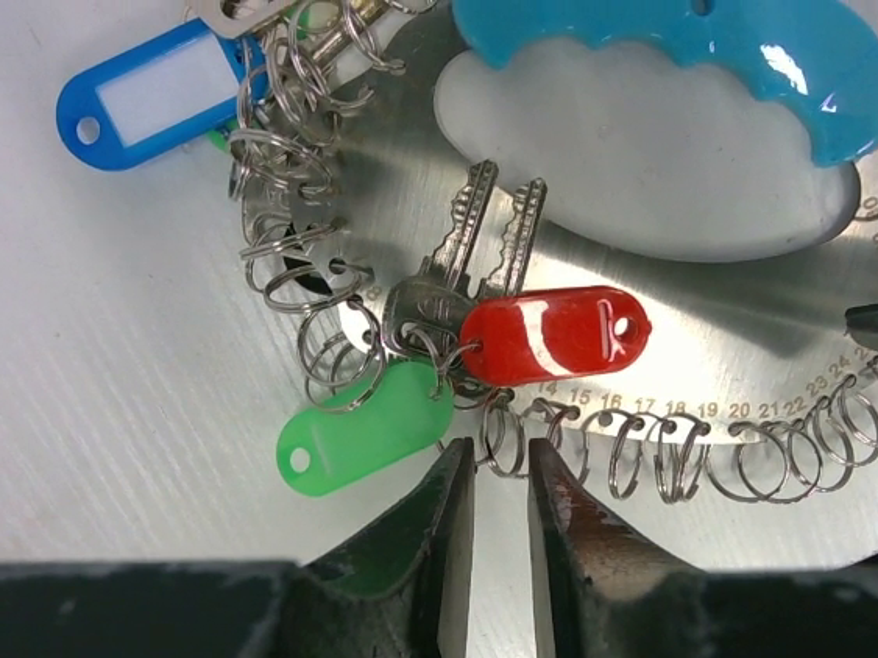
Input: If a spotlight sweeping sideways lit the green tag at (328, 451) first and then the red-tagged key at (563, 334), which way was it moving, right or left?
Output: right
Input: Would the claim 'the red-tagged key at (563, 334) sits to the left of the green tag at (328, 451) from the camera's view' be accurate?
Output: no
